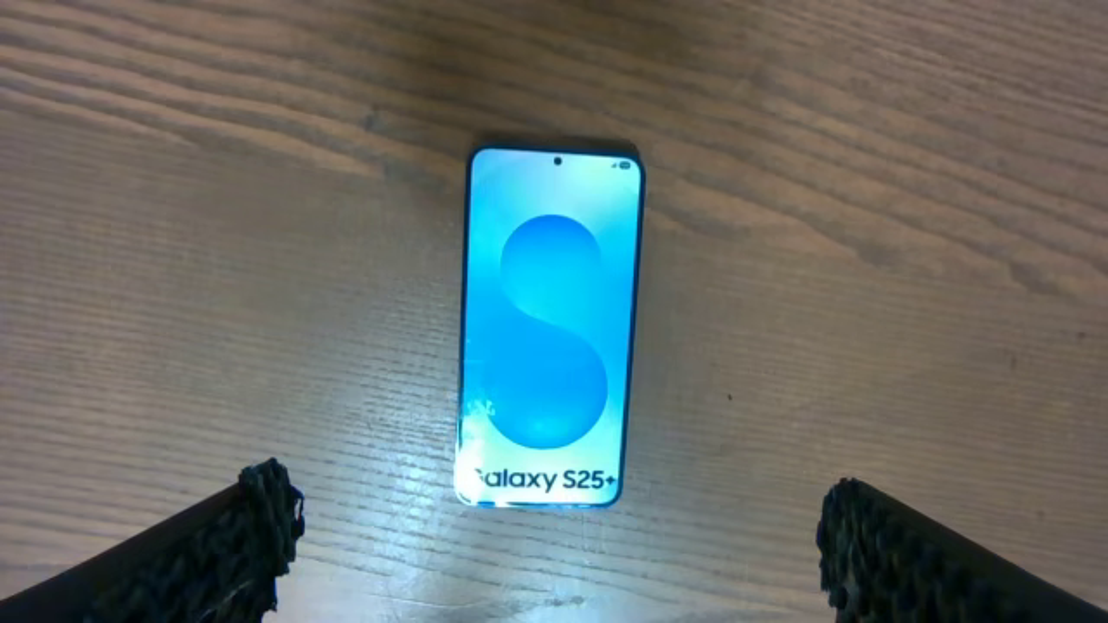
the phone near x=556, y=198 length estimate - 15.8 cm
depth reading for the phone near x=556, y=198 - 23.6 cm
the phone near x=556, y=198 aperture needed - 7.3 cm
